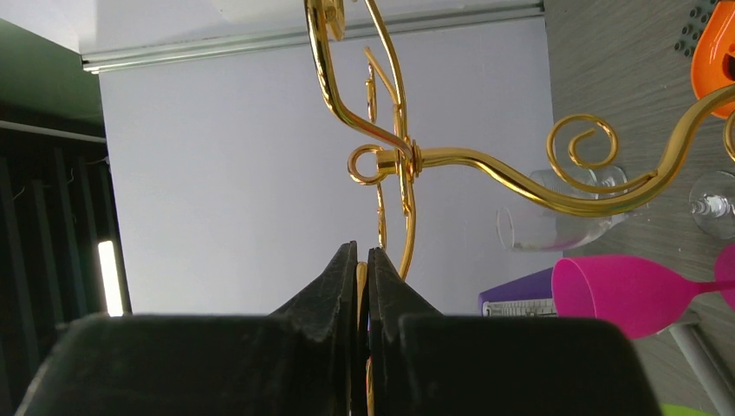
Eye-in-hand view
**Question:** Depth reading at the point at (18, 320)? Use metres. Just the number.
**Answer:** 1.60

**Question:** Distance of the point at (102, 297) relative to the point at (13, 231)? Use metres. Just the number.
**Answer:** 0.60

**Question:** For the log: distance between the point at (252, 242) and the point at (565, 256)? Use metres. Just the number.
**Answer:** 0.64

**Question:** How far from the camera would you say the point at (74, 254) is? Use metres. Just the number.
**Answer:** 1.86

**Question:** Give me the direct distance from the point at (542, 48) to the point at (18, 320). Use metres. Just the number.
**Answer:** 2.20

**Question:** How far away does the point at (102, 297) sit from the point where this was shot? Use metres. Just the number.
**Answer:** 2.04

**Question:** Please report the distance between the lens and the point at (252, 242). Use metres. Just the number.
**Answer:** 0.82

**Question:** how much further back is the point at (13, 231) compared to the point at (565, 256)
Use metres. Just the number.
**Answer:** 0.87

